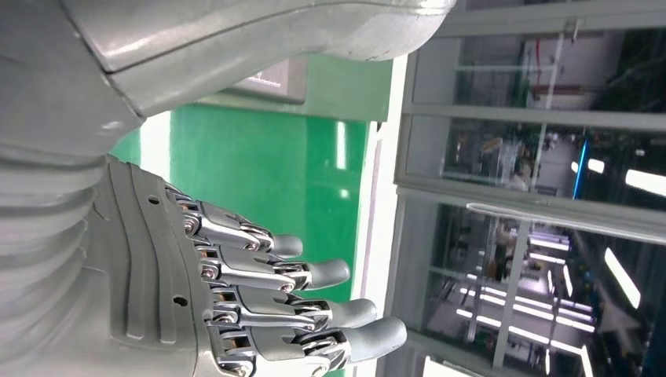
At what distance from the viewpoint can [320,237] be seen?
28.88 inches

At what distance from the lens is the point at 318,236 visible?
2.378ft

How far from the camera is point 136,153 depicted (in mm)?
365
